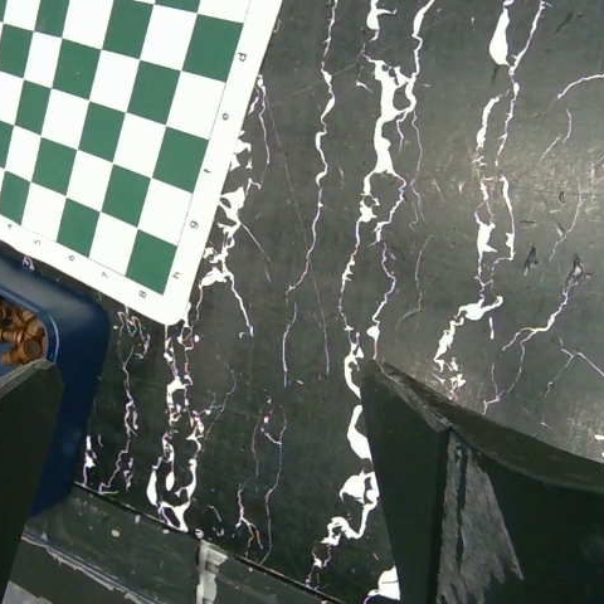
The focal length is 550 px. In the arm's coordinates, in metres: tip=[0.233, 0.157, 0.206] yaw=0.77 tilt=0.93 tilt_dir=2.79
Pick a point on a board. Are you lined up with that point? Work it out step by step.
Board: at (83, 103)
Spot straight below the gripper: (384, 318)
Error right in the image ≈ -0.224 m
Error up in the image ≈ 0.153 m
Image right, in the arm's axes = (cos(yaw), sin(yaw)) = (cos(0.77), sin(0.77)) = (0.718, 0.696)
Image up, in the arm's axes = (-sin(yaw), cos(yaw)) = (-0.696, 0.718)
Move = error right × image right + error up × image up = -0.224 × (0.718, 0.696) + 0.153 × (-0.696, 0.718) = (-0.267, -0.046) m
Target = tip + move = (0.233, 0.157) + (-0.267, -0.046) = (-0.034, 0.111) m
Distance to move = √((-0.267)² + (-0.046)²) = 0.271 m
Lined up (within 0.02 m)? 0.271 ≥ 0.02, so no
